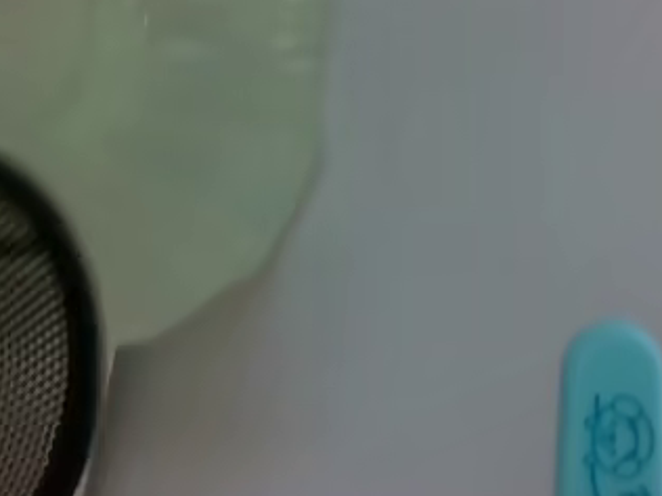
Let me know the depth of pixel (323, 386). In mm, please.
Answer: 400
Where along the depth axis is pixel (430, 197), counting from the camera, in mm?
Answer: 413
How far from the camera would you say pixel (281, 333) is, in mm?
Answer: 415
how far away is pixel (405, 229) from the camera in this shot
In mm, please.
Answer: 412
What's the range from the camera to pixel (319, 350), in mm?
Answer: 406
